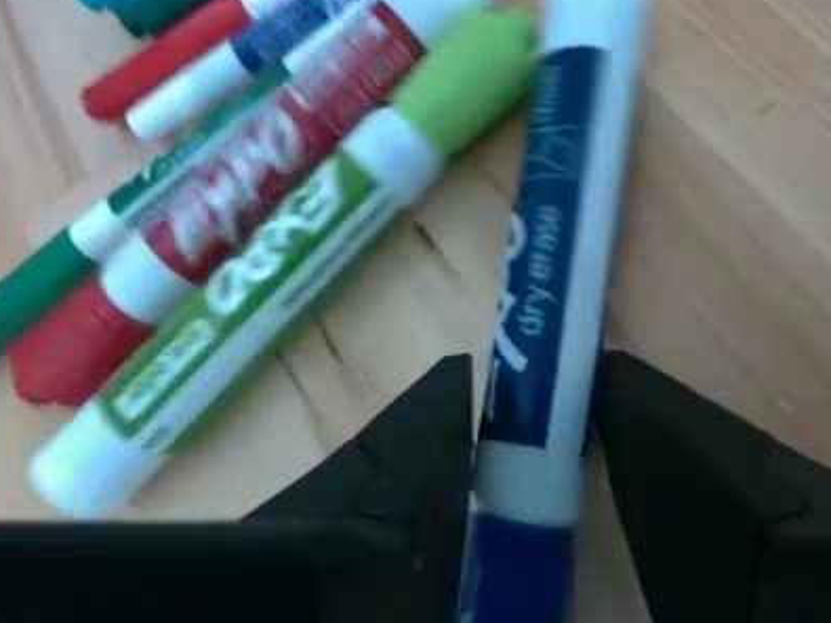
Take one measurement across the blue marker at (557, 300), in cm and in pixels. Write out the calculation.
Physical size ≈ 1.3 cm
Endpoints: (502, 293), (604, 307)
Size in the image = sqrt((604 - 502)^2 + (307 - 293)^2) = 103 px
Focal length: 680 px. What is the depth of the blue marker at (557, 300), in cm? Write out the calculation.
Depth = focal length * physical size / size in the image = 680 * 1.3 / 103 = 8.6 cm
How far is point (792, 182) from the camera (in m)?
0.094
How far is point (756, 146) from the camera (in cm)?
9.7
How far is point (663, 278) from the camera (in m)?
0.096
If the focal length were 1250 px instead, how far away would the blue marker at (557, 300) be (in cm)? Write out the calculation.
Depth = focal length * physical size / size in the image = 1250 * 1.3 / 103 = 15.8 cm
